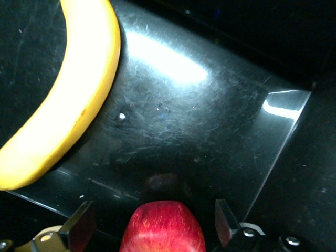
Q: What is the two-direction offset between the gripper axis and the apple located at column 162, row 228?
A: 0.006 m right; 0.009 m down
